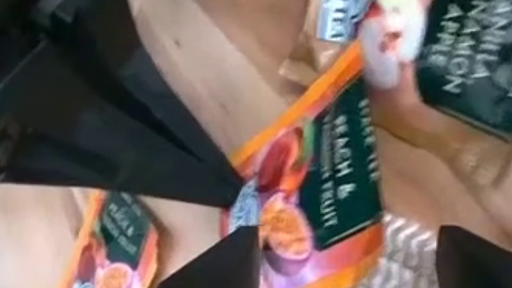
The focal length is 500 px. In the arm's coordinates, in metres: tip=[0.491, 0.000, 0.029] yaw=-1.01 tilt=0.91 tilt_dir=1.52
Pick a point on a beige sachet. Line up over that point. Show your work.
Beige sachet: at (455, 5)
Going straight down, the gripper lands at: (420, 240)
Error right in the picture ≈ 0.011 m
Error up in the picture ≈ 0.058 m
Picture right, in the arm's axes = (cos(yaw), sin(yaw)) = (cos(-1.01), sin(-1.01)) = (0.532, -0.847)
Picture up, in the arm's axes = (-sin(yaw), cos(yaw)) = (0.847, 0.532)
Move = error right · picture right + error up · picture up = 0.011 · (0.532, -0.847) + 0.058 · (0.847, 0.532) = (0.055, 0.022) m
Goal = tip + move = (0.491, 0.000) + (0.055, 0.022) = (0.546, 0.022) m
Distance to move = √(0.055² + 0.022²) = 0.059 m
Already lined up (within 0.02 m)? 0.059 ≥ 0.02, so no
